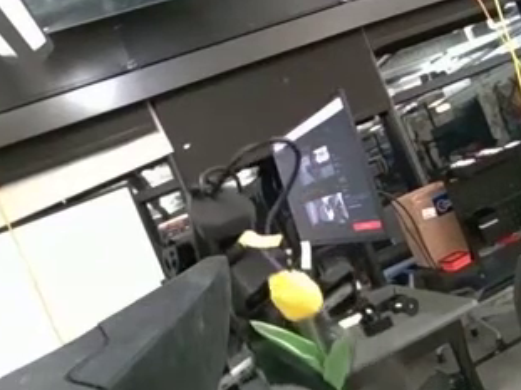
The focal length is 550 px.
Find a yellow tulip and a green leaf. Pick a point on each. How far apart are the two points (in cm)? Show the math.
Yellow tulip: pixel (295, 288), depth ≈ 46.6 cm
Green leaf: pixel (292, 342), depth ≈ 47.0 cm
Difference across the image ≈ 4.7 cm
Depth difference = 47.0 − 46.6 = 0.4 cm
Straight-line distance = √(difference across the image² + depth difference²) = √(4.7² + 0.4²) = 4.7 cm
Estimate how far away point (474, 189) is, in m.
2.461
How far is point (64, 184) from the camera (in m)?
3.347
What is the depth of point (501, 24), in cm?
415.8
